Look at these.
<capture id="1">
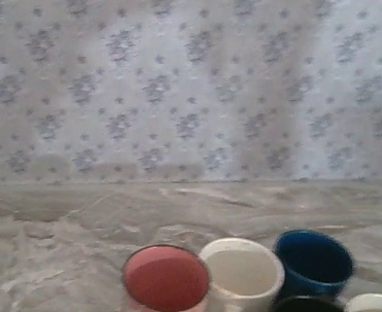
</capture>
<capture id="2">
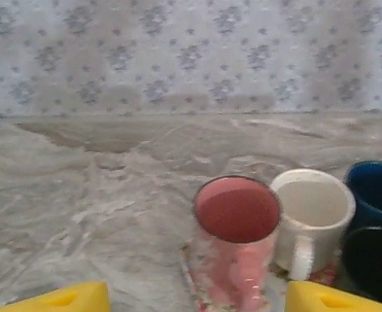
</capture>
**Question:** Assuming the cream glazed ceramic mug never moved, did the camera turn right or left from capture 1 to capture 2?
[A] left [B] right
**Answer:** A

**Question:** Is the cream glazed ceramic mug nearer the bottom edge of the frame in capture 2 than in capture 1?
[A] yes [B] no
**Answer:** B

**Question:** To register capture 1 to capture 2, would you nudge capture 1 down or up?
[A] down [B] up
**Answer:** B

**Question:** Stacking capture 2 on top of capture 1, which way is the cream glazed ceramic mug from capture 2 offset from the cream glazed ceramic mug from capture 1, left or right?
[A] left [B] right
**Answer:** B

